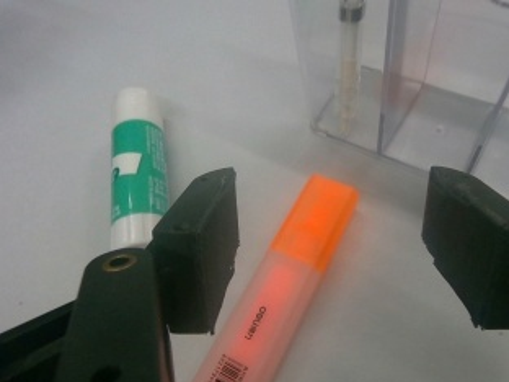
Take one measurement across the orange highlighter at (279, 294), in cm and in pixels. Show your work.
Real size ≈ 2.3 cm
Endpoints: (253, 279), (306, 309)
Size in the image = √((306 - 253)² + (309 - 279)²) = 61 px
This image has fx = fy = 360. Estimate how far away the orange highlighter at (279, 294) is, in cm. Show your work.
Distance = focal length · real size / size in the image = 360 · 2.3 / 61 = 13.6 cm
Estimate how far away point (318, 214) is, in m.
0.147
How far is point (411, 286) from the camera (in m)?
0.143
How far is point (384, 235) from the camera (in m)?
0.156
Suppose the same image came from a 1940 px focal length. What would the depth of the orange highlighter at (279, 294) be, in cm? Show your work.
Distance = focal length · real size / size in the image = 1940 · 2.3 / 61 = 73.1 cm
